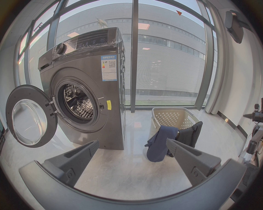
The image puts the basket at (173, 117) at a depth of 644 mm.
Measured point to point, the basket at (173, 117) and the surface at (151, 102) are 647 mm apart.
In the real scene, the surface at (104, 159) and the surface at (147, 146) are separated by 414 mm, point to point.
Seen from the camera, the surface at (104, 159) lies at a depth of 492 mm.
